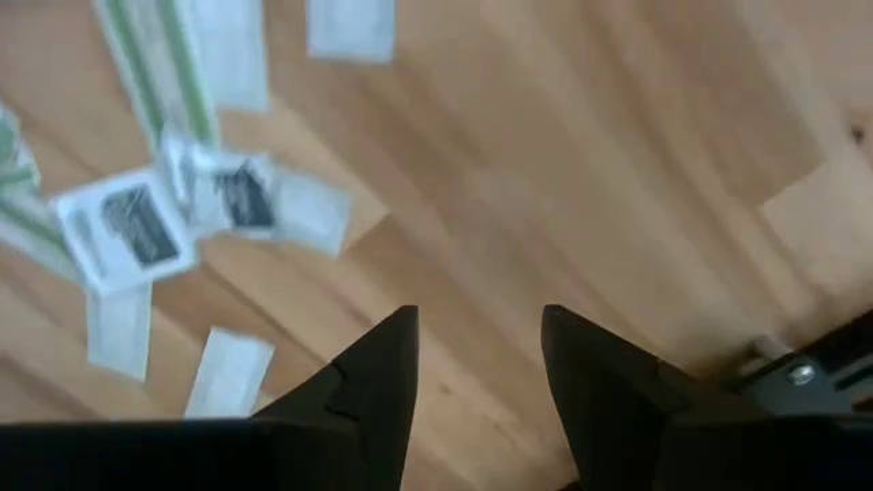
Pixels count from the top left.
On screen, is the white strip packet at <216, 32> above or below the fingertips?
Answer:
above
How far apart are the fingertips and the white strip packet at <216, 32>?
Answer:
~16.7 cm
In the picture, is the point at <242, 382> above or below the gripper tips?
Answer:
below
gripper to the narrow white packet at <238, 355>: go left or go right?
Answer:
left
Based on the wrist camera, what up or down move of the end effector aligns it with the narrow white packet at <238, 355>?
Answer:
down by 9.5 cm
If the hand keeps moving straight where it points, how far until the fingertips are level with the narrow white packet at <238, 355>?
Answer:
~12.5 cm
